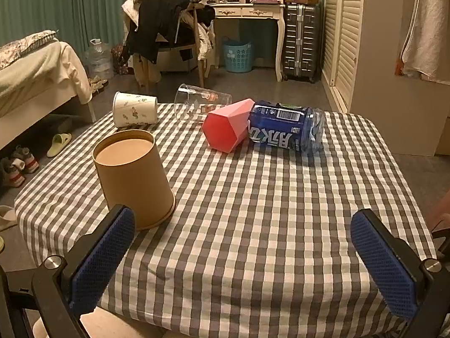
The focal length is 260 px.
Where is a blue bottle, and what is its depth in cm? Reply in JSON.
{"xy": [287, 126], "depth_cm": 37.3}
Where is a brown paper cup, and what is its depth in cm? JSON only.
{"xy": [130, 170], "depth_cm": 23.4}
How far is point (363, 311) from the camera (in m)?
0.189
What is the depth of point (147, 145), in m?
0.271
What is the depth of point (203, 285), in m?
0.211
